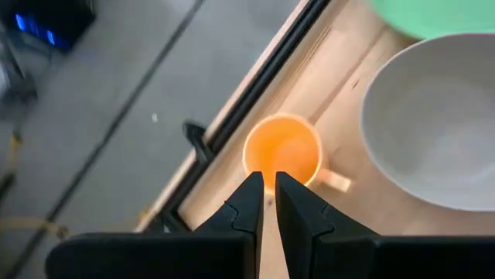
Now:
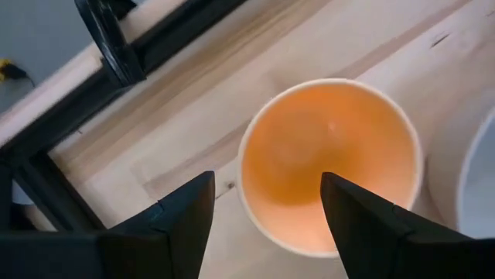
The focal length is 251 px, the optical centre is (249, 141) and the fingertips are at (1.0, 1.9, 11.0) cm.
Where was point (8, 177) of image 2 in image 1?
[161, 223]
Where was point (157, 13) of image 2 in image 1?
[214, 128]
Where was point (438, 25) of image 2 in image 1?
[354, 74]
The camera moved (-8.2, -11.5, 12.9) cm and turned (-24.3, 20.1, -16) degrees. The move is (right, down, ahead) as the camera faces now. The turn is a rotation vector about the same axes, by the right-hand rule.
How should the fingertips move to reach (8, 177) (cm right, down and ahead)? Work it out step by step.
Same point in image 1: (161, 223)
Lens distortion: small
Without the rotation = (161, 223) rotated by (24.3, -20.1, 16) degrees = (39, 73)
Disparity in y = 73 - 177 = -104 px
Pixels from centre = 73 - 141 = -68 px
Depth = (focal length * move down - pixels from centre * move ahead) / disparity = (251 * (-11.5) - (-68) * 12.9) / (-104) = (-2886.5 - (-877.2)) / (-104) = -2009.3 / (-104) = 19.3 cm
Right of the camera: about -18.8 cm
Down from the camera: about 2.8 cm
From the fingertips = (right, down, depth) - fingertips = (-18.8, 2.8, 19.3) - (1.0, 1.9, 11.0) = (-19.8, 0.9, 8.3) cm
Between the fingers? no
